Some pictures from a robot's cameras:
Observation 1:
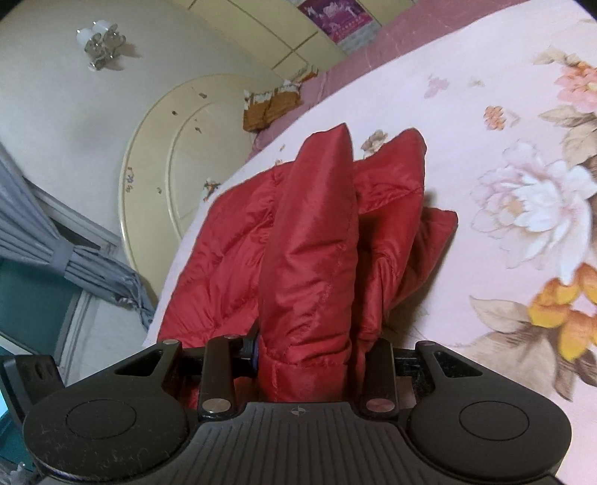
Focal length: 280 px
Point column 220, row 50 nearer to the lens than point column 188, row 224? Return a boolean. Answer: false
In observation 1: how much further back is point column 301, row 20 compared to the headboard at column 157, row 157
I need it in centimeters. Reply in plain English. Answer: I'd say 50.5 centimeters.
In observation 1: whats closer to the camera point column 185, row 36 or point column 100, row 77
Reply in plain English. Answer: Looks like point column 100, row 77.
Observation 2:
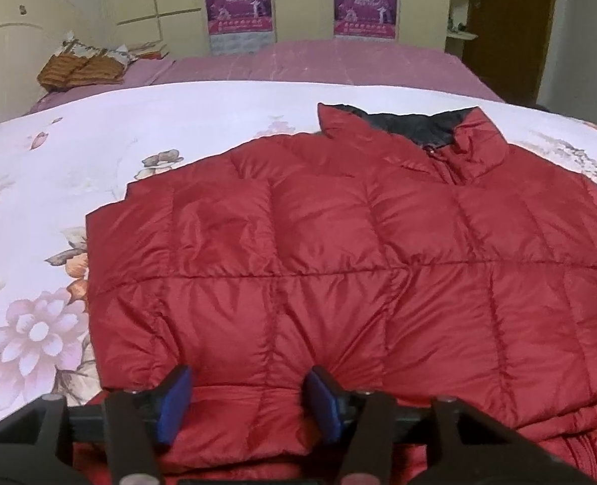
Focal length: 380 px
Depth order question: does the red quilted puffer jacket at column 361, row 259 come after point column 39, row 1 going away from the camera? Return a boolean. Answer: false
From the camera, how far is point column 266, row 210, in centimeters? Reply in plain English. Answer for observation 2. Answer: About 19.6 centimeters.
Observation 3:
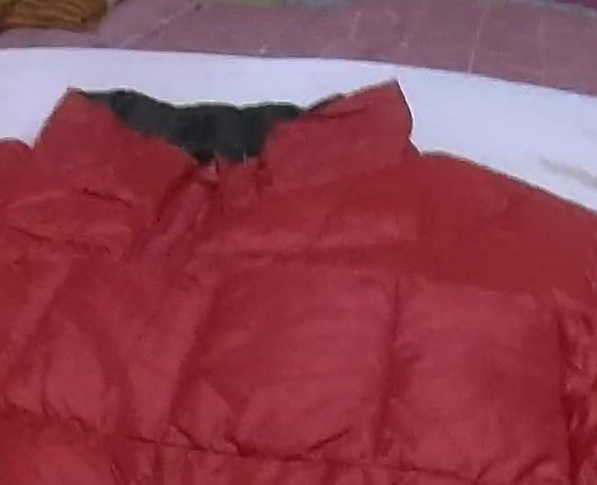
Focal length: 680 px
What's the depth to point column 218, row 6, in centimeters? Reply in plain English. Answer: Estimated at 187.2 centimeters.
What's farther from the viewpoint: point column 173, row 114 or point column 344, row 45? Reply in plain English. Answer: The farther one is point column 344, row 45.
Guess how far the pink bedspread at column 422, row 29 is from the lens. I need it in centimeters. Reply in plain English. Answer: Around 151.0 centimeters.
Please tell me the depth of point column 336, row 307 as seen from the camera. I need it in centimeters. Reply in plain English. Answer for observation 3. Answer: About 21.3 centimeters from the camera.
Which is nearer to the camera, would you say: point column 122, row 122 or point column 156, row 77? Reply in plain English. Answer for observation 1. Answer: Point column 122, row 122 is closer.
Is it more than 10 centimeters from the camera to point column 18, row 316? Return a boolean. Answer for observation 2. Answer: true
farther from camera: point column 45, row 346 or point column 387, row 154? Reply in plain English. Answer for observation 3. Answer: Point column 387, row 154 is further away.
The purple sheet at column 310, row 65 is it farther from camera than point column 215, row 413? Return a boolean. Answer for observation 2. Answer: true
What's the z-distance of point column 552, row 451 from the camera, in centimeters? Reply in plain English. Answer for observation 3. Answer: Close to 16.5 centimeters.
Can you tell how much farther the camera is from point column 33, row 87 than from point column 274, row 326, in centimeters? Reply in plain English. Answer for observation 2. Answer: My estimate is 100.3 centimeters.
